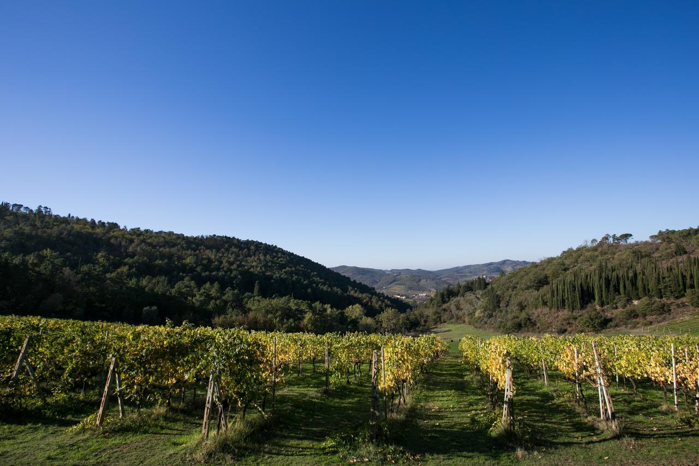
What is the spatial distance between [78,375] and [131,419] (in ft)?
11.5

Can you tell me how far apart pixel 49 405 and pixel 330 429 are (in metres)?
9.44

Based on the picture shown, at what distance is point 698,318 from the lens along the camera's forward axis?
50.3 m

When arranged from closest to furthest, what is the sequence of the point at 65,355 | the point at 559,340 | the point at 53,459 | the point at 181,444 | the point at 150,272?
1. the point at 53,459
2. the point at 181,444
3. the point at 65,355
4. the point at 559,340
5. the point at 150,272

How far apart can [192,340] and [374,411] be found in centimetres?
639

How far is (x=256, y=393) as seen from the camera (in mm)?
9867

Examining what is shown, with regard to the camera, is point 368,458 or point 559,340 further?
point 559,340

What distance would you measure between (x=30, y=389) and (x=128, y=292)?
48966 millimetres

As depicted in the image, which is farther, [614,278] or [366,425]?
[614,278]

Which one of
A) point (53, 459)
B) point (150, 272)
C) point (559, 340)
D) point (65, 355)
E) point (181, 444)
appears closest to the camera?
point (53, 459)

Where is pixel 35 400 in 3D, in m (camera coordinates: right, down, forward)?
(-10.38, 5.55, 10.50)

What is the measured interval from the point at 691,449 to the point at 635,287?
76767 millimetres

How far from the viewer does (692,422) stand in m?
11.1

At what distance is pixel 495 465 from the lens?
28.6ft

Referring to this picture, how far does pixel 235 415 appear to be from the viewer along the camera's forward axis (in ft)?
39.2

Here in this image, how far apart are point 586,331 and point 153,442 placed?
74633 millimetres

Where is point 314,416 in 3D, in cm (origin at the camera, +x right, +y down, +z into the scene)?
(-140, 740, 1284)

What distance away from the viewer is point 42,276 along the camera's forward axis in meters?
45.2

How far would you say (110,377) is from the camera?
9.70 meters

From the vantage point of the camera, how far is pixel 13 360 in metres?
11.1

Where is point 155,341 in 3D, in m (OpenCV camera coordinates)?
(-6.06, 3.40, 9.93)

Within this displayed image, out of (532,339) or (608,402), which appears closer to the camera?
(608,402)

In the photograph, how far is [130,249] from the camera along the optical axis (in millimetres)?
70000
